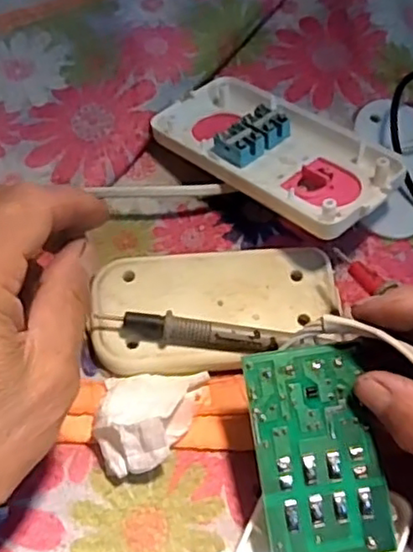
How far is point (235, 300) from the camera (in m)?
0.294
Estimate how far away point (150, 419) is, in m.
0.271
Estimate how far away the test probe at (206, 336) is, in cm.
28.8
